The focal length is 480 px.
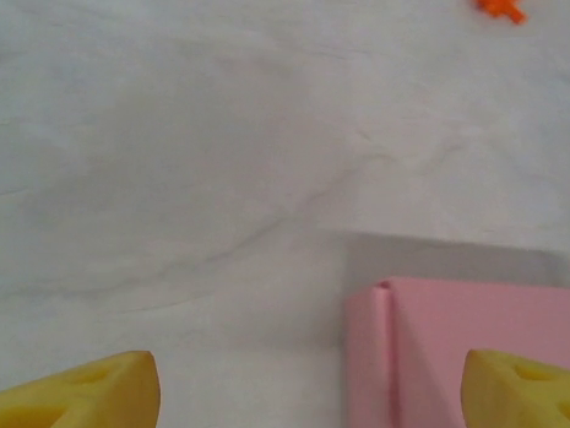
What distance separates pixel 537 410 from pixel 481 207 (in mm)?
246

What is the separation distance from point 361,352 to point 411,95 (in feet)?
0.54

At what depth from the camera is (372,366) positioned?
0.21 meters

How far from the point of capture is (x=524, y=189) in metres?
0.31

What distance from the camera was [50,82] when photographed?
237 mm

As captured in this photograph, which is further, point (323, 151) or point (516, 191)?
point (516, 191)

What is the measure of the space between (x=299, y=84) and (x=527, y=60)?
186mm

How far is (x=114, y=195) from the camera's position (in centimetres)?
23.2

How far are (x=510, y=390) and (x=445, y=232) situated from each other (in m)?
0.22

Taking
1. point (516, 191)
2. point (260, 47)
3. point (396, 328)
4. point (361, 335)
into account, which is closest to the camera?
point (396, 328)

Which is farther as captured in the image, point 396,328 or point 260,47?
point 260,47

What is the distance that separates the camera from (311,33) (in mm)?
291

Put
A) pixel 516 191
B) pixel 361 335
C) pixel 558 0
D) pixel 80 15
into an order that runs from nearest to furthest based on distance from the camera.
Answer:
pixel 361 335
pixel 80 15
pixel 516 191
pixel 558 0

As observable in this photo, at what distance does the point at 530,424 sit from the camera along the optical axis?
6.7 centimetres

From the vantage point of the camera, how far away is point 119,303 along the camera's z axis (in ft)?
0.72

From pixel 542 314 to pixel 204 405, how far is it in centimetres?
16.4

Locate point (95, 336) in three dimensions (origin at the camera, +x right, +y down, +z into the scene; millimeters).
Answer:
(-82, 53, 214)

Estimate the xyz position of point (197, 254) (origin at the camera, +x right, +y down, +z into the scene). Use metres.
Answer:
(-0.042, 0.019, 0.236)

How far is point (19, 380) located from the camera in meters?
0.20

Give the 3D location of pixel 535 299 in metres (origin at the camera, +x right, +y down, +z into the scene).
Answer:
(0.125, 0.043, 0.235)

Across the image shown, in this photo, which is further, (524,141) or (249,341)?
(524,141)

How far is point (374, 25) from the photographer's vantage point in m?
0.31

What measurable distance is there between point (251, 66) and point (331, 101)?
5.0 cm
